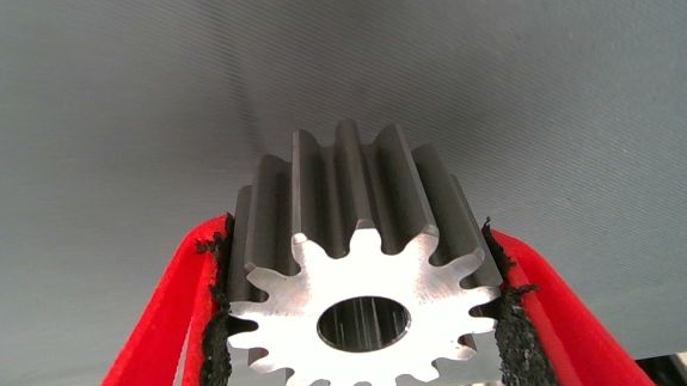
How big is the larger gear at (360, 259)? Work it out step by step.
Physical size: about 4.5 cm
Edge pixels: (233, 249), (496, 271)
Apparent size = sqrt((496 - 233)^2 + (271 - 249)^2) = 264 px
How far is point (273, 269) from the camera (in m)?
0.07
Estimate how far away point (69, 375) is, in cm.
20.7
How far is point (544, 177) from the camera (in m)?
0.16
